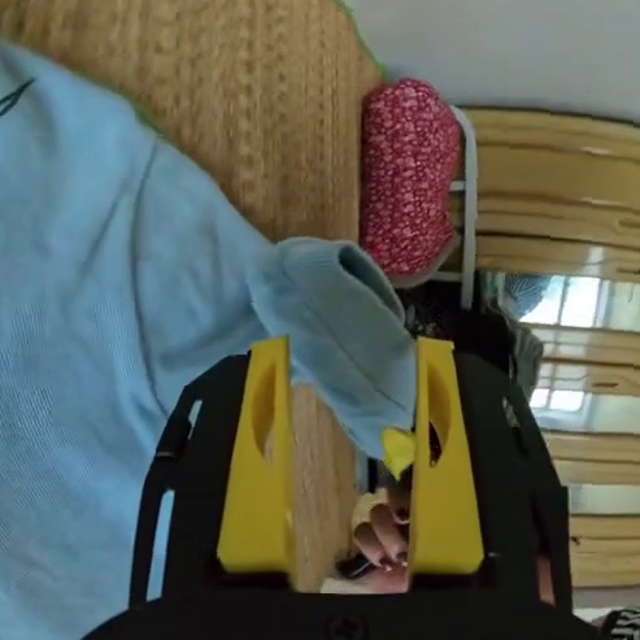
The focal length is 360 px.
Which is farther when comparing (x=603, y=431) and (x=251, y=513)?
(x=603, y=431)

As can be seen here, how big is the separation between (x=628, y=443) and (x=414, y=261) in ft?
3.706

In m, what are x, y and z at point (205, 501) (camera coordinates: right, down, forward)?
(-0.025, 0.038, 0.070)

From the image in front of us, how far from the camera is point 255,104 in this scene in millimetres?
285

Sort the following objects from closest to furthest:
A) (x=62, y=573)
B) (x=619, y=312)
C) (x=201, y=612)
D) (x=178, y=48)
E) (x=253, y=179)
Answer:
(x=201, y=612), (x=62, y=573), (x=178, y=48), (x=253, y=179), (x=619, y=312)

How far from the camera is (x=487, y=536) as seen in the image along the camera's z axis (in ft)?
0.195

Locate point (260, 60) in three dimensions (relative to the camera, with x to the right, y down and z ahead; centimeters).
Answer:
(-5.6, -22.9, 27.7)

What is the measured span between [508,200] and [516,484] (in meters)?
0.925

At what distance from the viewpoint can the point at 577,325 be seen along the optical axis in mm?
912

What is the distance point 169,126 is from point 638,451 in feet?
5.109

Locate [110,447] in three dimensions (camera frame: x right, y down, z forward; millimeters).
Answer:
(-108, 62, 163)

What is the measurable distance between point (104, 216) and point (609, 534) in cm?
180.9

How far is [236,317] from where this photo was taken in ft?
0.908

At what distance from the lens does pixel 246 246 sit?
28.3 cm

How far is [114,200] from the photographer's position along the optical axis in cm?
15.7

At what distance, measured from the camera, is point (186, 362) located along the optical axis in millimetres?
221

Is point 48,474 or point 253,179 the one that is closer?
point 48,474

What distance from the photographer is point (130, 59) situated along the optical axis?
162mm

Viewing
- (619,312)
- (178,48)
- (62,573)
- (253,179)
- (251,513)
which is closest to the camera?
(251,513)

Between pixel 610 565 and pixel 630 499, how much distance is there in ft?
1.232

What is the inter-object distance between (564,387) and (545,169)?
0.662 metres

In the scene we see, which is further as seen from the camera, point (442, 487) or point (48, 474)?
point (48, 474)

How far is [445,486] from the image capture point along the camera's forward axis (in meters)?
0.070
